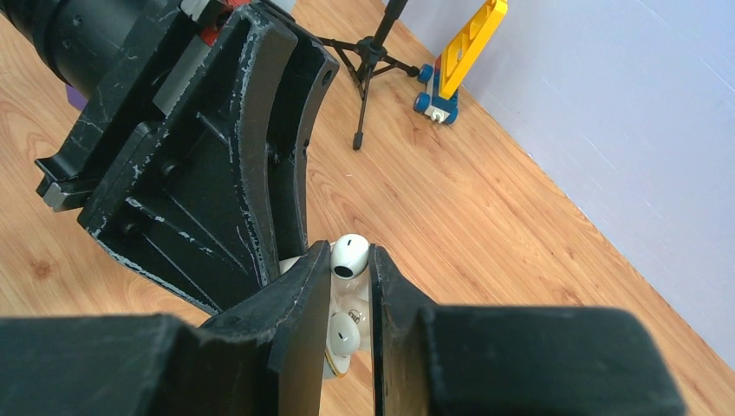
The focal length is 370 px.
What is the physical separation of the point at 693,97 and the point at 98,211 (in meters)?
0.58

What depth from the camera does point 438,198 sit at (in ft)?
1.61

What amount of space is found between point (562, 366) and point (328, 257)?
0.10 metres

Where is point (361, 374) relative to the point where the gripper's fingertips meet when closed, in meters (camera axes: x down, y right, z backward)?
(0.145, 0.004, -0.208)

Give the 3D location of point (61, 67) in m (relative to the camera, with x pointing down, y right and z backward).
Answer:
(-0.050, -0.109, -0.132)

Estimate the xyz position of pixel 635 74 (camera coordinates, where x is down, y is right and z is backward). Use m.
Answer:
(-0.162, 0.336, -0.455)

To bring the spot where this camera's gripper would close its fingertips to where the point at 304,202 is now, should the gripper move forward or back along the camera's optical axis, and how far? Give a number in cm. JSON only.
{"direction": "forward", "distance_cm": 1.9}

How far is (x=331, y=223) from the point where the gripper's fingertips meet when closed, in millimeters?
271

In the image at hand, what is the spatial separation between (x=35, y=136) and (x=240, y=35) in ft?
1.19

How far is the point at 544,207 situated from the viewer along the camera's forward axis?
0.56m

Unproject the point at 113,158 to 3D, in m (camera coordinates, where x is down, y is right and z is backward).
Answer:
(-0.016, -0.085, -0.126)

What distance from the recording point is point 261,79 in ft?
0.37

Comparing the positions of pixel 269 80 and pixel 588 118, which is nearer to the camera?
pixel 269 80

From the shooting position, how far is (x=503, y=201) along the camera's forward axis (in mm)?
534

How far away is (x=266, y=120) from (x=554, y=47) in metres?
0.51

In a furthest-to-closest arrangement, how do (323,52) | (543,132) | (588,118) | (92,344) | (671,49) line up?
(543,132) → (588,118) → (671,49) → (323,52) → (92,344)

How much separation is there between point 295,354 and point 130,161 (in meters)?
0.09

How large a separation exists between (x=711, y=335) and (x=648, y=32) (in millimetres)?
456

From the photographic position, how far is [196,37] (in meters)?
0.11

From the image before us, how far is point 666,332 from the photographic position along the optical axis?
54.0cm

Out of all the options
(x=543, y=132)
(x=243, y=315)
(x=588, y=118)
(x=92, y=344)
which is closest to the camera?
(x=92, y=344)

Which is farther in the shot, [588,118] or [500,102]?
[500,102]

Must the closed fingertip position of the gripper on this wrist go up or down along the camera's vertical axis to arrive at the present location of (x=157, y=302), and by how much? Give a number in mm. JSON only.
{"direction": "down", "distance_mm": 66}

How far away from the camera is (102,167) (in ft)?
0.41

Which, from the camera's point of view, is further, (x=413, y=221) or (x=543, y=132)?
(x=543, y=132)

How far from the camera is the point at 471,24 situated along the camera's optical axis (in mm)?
479

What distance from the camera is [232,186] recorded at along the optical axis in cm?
13.0
